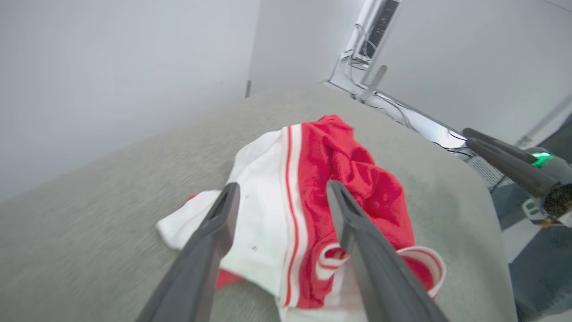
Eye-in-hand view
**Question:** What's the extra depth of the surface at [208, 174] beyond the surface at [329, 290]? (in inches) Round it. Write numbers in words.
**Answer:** three inches

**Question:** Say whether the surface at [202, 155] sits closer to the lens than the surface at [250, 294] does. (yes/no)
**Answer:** no

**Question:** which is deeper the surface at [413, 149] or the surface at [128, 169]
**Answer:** the surface at [413, 149]

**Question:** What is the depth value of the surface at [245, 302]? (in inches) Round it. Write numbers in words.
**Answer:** seven inches

